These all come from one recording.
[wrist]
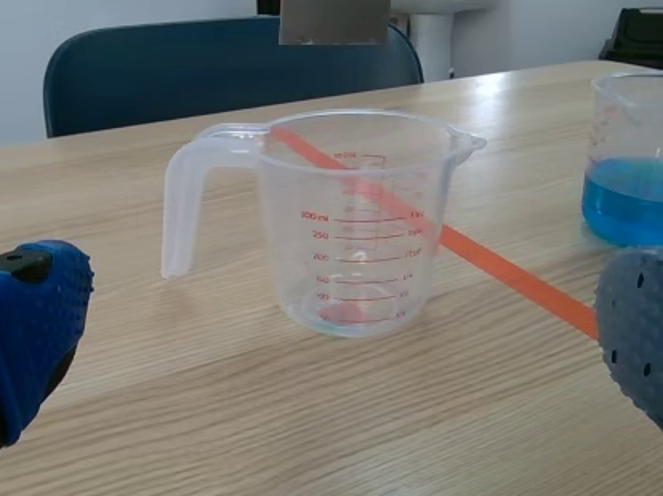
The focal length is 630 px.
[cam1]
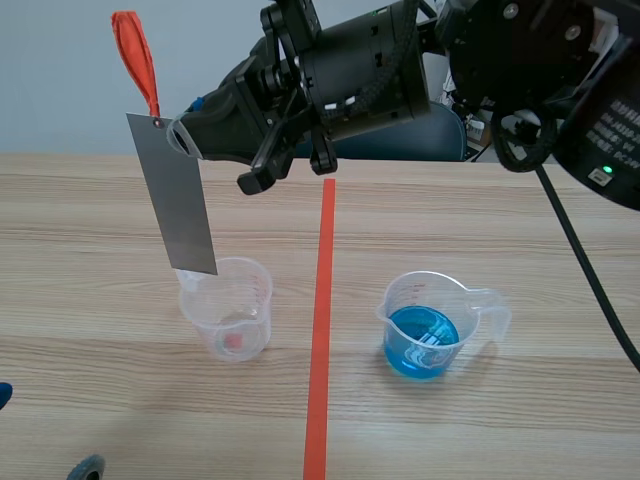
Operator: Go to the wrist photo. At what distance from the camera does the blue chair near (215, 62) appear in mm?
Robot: 728
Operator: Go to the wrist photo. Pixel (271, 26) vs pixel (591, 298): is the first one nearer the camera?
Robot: no
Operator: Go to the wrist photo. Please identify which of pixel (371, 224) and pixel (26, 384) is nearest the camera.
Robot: pixel (26, 384)
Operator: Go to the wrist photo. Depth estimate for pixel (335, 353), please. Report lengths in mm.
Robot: 285
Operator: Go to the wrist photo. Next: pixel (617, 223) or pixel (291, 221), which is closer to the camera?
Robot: pixel (291, 221)
